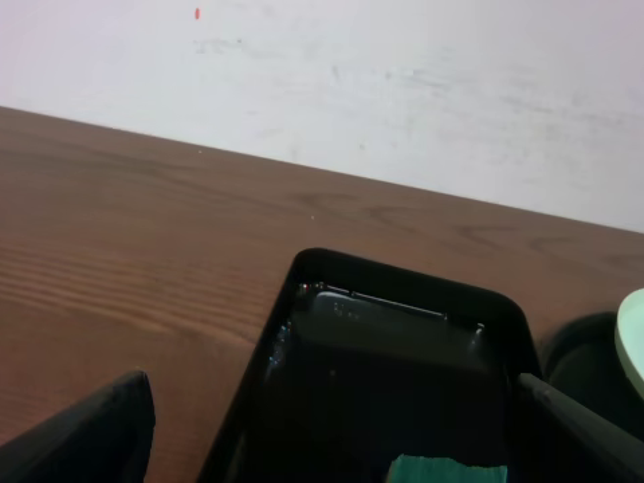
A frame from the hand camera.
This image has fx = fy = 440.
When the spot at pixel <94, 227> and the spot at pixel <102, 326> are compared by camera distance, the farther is the spot at pixel <94, 227>.
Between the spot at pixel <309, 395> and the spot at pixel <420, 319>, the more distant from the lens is the spot at pixel <420, 319>.
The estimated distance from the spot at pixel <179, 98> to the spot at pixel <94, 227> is 21.8 centimetres.
